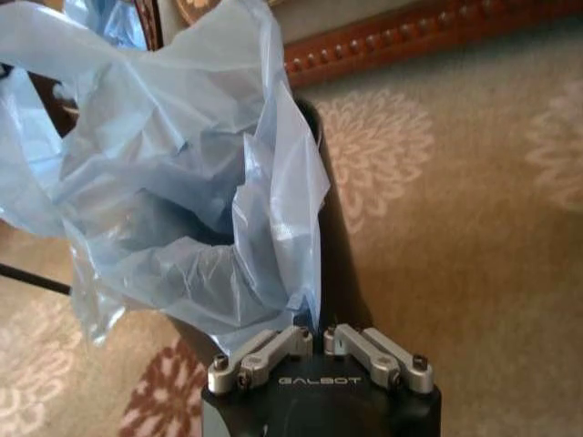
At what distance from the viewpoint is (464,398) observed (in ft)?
1.128

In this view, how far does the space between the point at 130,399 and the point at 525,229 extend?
0.660 metres

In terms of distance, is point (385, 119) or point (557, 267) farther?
point (385, 119)

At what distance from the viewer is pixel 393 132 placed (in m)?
0.691

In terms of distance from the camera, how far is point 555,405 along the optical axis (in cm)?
31.1

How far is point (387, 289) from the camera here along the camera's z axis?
1.517 feet

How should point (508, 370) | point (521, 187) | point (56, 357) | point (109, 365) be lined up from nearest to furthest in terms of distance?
1. point (508, 370)
2. point (521, 187)
3. point (109, 365)
4. point (56, 357)

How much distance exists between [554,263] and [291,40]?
2.190 feet

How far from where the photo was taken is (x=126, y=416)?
0.486 meters

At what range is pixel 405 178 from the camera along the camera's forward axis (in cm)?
58.8

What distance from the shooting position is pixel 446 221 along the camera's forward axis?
493 millimetres

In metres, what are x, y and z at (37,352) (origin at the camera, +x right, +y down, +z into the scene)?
(-0.583, 0.220, 0.669)

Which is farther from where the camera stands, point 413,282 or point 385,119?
point 385,119

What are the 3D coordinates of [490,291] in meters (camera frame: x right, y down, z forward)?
(0.266, 0.069, 0.401)

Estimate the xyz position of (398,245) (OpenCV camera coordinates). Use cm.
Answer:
(17.6, 2.7, 50.2)

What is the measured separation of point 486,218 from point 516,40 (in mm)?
481

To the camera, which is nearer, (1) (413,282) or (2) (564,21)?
(1) (413,282)

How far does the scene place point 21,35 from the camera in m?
0.252

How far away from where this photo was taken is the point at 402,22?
669mm

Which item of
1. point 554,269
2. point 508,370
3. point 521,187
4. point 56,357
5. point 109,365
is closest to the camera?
point 508,370

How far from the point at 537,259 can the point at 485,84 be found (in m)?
0.392

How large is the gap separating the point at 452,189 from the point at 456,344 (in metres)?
0.232

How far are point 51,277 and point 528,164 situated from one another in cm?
118.6
